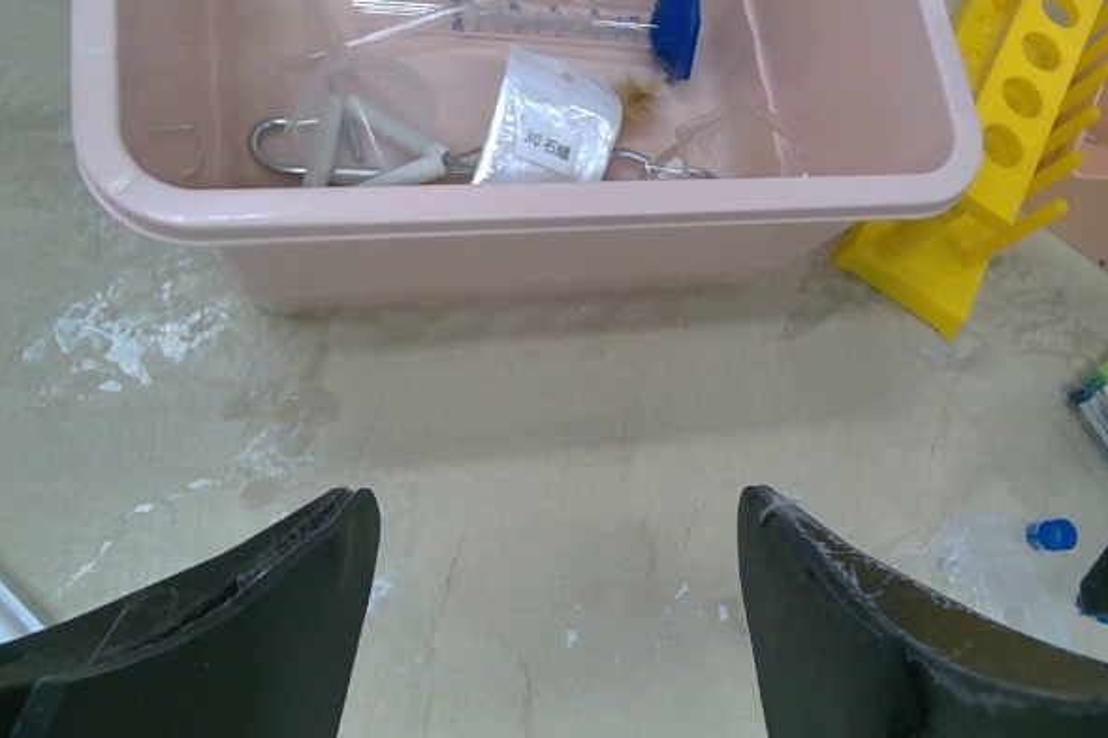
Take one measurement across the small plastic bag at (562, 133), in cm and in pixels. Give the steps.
Real size ≈ 5.8 cm
Edge pixels: (494, 114), (612, 148)
Apparent size = sqrt((612 - 494)^2 + (148 - 114)^2) = 123 px
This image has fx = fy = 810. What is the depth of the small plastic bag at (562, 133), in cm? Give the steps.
Depth = focal length * real size / apparent size = 810 * 5.8 / 123 = 38.2 cm
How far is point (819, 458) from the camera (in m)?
0.40
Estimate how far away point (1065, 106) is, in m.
0.43
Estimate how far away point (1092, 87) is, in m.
0.42
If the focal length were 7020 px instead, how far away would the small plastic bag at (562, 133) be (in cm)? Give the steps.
Depth = focal length * real size / apparent size = 7020 * 5.8 / 123 = 331.0 cm
